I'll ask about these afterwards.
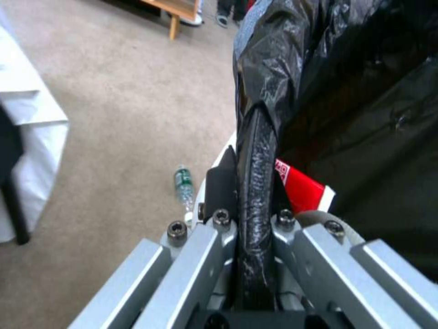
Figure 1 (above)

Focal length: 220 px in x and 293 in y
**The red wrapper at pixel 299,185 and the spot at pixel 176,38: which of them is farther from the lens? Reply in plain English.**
Measured from the camera, the farther of the red wrapper at pixel 299,185 and the spot at pixel 176,38 is the spot at pixel 176,38.

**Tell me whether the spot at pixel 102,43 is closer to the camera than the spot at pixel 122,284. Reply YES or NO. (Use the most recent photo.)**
NO

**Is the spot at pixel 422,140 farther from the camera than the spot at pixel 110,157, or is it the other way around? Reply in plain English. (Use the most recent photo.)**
Ranking the spot at pixel 422,140 and the spot at pixel 110,157 by depth, the farther comes out as the spot at pixel 110,157.

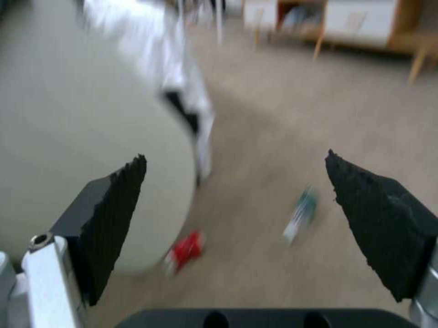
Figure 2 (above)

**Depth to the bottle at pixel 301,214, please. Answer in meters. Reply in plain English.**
Seen from the camera, the bottle at pixel 301,214 lies at a depth of 0.688 metres.

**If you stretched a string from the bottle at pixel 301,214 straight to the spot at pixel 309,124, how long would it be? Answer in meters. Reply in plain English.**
The straight-line distance between the bottle at pixel 301,214 and the spot at pixel 309,124 is 0.460 metres.

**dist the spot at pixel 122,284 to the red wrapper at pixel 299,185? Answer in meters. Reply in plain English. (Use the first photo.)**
The straight-line distance between the spot at pixel 122,284 and the red wrapper at pixel 299,185 is 0.130 metres.

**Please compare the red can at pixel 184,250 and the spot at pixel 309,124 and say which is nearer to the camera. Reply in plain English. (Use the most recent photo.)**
Of the red can at pixel 184,250 and the spot at pixel 309,124, the lower depth value goes to the red can at pixel 184,250.

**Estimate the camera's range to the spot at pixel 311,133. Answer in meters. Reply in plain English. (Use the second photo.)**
In camera coordinates, the spot at pixel 311,133 has a depth of 0.983 metres.

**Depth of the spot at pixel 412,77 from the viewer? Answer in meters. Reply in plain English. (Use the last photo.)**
The picture puts the spot at pixel 412,77 at a depth of 1.135 metres.

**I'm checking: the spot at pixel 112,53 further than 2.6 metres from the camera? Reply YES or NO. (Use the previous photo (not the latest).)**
NO

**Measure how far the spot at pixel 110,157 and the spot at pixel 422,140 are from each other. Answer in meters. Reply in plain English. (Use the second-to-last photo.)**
In the real scene, the spot at pixel 110,157 and the spot at pixel 422,140 are separated by 0.817 metres, point to point.

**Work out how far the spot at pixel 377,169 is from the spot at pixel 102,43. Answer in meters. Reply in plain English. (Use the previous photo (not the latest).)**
The direct distance between the spot at pixel 377,169 and the spot at pixel 102,43 works out to 1.425 metres.

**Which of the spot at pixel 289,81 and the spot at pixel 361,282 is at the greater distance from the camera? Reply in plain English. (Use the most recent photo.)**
From the camera's viewpoint, the farther of the spot at pixel 289,81 and the spot at pixel 361,282 is the spot at pixel 289,81.

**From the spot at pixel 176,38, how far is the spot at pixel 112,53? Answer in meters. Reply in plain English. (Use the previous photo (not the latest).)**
The spot at pixel 112,53 lies at a distance from the spot at pixel 176,38 of about 0.562 metres.

